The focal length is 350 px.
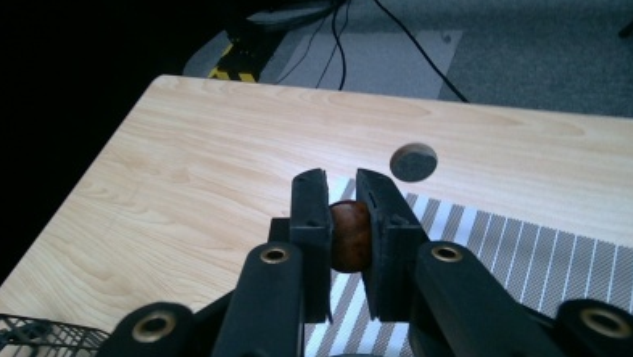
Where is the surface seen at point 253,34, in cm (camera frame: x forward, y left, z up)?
(166.9, 30.3, 69.6)

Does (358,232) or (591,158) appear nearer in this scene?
(358,232)

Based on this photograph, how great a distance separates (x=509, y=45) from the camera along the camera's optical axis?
46.13 inches

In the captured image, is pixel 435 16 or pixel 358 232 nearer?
pixel 358 232

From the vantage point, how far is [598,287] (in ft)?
0.876

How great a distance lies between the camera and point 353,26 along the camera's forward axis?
152.3 centimetres

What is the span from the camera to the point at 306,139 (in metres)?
0.450

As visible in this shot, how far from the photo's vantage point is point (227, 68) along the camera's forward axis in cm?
168.9

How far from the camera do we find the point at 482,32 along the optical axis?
1238mm

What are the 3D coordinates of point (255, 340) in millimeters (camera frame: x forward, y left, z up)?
(49, 9, -23)

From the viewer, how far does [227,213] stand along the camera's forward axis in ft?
1.447

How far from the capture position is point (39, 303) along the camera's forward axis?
0.494 meters

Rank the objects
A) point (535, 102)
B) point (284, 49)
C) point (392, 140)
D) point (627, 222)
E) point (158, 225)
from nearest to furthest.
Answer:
point (627, 222)
point (392, 140)
point (158, 225)
point (535, 102)
point (284, 49)

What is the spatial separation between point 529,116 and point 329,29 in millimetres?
1378

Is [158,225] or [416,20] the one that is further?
[416,20]

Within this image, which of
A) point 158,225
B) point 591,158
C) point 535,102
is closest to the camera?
point 591,158

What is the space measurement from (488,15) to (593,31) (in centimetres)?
32.5

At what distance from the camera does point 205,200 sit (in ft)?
1.532

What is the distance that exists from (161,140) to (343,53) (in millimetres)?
1065

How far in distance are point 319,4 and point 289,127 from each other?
1.387 metres

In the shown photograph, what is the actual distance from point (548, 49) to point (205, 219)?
1.195 metres

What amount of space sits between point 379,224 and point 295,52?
163.0 centimetres

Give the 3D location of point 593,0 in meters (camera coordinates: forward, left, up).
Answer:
(1.137, -0.898, 0.578)
